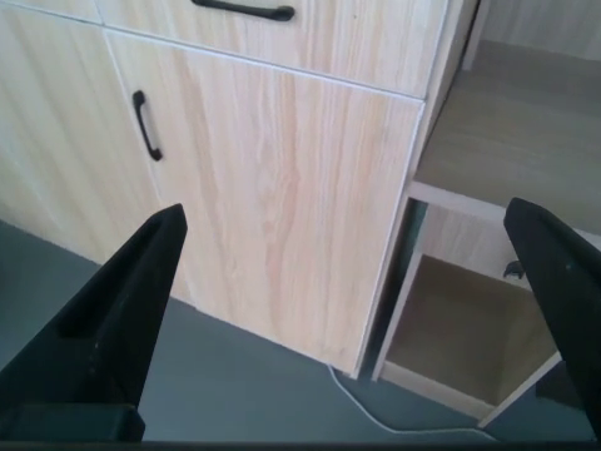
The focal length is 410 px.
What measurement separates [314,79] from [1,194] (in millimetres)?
987

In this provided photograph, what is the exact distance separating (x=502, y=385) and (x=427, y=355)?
0.535ft

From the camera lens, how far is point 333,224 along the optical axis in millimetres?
620

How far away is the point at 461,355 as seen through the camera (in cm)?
93.0

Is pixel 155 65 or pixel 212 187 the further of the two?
pixel 212 187

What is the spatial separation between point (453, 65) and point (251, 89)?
10.68 inches

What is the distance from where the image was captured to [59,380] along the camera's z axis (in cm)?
7.2

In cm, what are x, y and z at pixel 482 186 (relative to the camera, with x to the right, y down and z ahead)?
(22.7, -4.8, 50.7)

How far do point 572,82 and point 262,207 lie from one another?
542 mm

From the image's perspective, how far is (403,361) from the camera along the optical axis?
0.924 metres

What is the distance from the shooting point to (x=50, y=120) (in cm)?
73.3

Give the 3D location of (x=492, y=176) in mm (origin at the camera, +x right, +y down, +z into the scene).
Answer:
(245, -62, 519)

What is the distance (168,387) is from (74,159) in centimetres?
56.7

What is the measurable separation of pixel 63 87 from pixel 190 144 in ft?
0.766

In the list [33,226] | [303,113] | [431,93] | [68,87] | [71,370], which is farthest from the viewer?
[33,226]

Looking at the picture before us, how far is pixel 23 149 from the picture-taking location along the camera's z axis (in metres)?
0.846

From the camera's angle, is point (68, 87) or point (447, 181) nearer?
point (447, 181)

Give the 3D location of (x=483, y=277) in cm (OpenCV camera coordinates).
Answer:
(47.4, 13.6, 104.6)

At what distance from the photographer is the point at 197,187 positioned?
0.687 m

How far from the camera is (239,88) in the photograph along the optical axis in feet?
1.699

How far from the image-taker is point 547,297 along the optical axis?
10.7 cm

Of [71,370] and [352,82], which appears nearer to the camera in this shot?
[71,370]

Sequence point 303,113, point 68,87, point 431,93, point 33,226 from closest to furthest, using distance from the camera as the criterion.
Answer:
point 431,93
point 303,113
point 68,87
point 33,226
